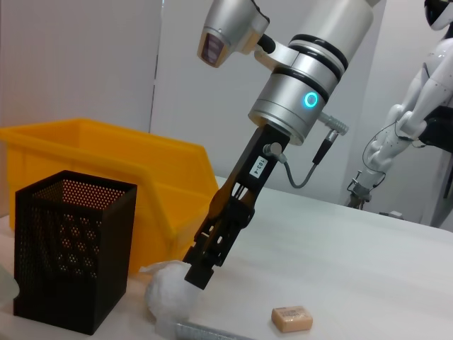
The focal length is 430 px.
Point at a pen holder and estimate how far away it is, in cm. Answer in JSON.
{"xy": [71, 248], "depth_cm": 33.6}
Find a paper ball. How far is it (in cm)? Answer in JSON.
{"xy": [168, 295], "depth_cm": 36.6}
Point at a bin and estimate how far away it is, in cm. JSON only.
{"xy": [106, 163], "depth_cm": 42.1}
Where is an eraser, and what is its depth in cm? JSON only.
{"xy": [291, 318], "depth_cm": 39.2}
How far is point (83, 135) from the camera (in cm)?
57.8
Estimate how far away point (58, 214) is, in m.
0.330
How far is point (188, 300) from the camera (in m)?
0.369
